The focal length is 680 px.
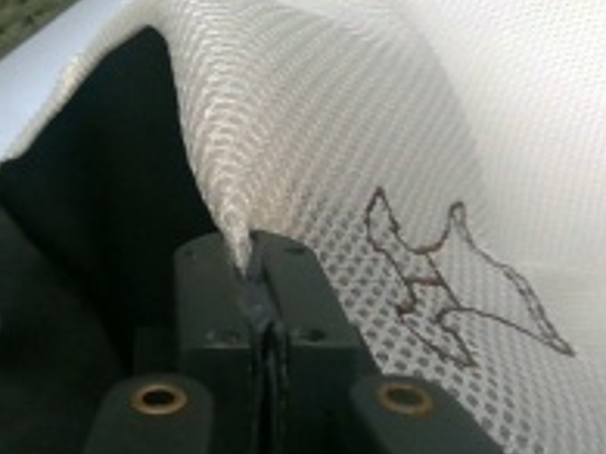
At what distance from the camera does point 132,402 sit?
68 millimetres

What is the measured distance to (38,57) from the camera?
37.0 centimetres

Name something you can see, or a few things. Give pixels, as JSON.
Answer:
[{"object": "mesh bag", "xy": [520, 125]}, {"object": "dark garment", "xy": [101, 172]}, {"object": "small brown stitched emblem", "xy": [452, 278]}]

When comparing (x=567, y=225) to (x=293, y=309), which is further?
(x=567, y=225)

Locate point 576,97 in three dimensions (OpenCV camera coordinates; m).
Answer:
(0.128, -0.062, 0.354)

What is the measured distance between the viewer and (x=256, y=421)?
0.083 m

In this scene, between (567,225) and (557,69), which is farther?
(557,69)

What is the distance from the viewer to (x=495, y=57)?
0.359 meters

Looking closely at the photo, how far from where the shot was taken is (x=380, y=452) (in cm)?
6.5

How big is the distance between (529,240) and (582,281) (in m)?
0.026

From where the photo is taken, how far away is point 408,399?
7.4cm

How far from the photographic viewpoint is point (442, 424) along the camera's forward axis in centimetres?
6.9

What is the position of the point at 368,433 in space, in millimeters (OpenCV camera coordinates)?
(6, 20, 68)

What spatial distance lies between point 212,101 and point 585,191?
0.220 meters

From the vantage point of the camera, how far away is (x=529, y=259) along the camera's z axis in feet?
1.000

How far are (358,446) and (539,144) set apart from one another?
11.88 inches

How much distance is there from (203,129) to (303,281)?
56 millimetres
